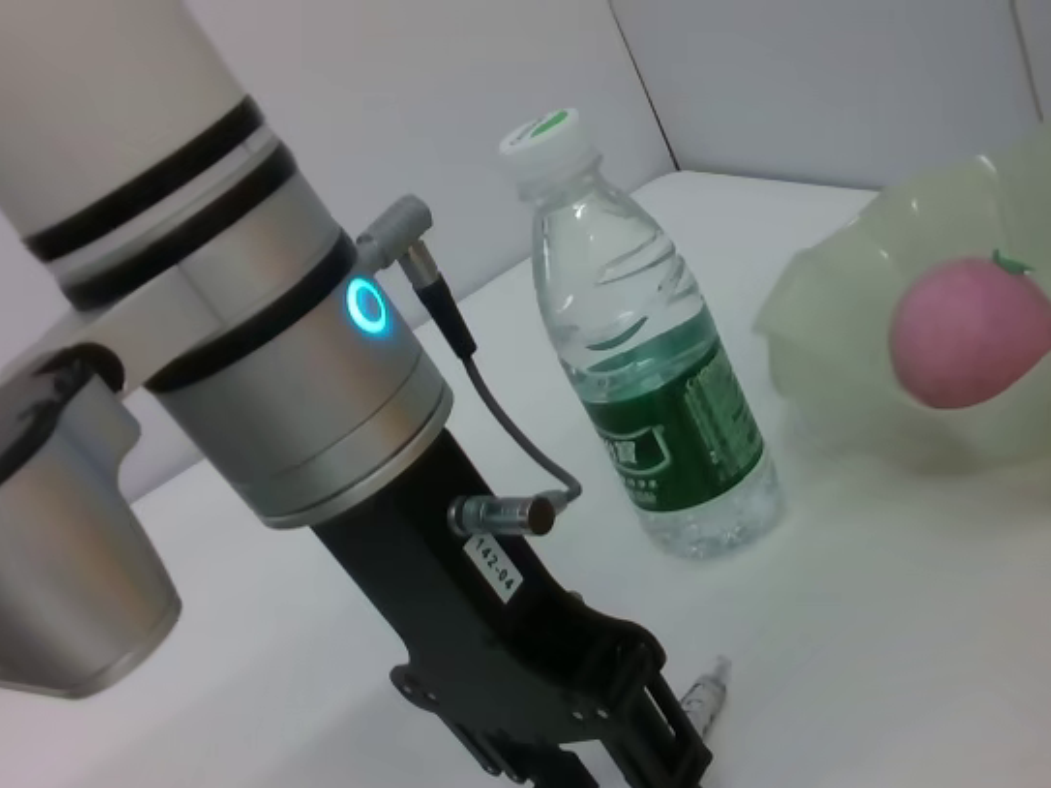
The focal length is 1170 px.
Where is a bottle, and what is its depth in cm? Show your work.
Pixel: (630, 320)
Opposite edges: (539, 121), (729, 549)
Size in the image = sqrt((729 - 539)^2 + (549 - 121)^2) = 468 px
Physical size ≈ 18.1 cm
Depth = focal length * physical size / size in the image = 1170 * 18.1 / 468 = 45.2 cm
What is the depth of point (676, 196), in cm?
88.0
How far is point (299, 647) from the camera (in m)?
0.559
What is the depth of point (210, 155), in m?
0.240
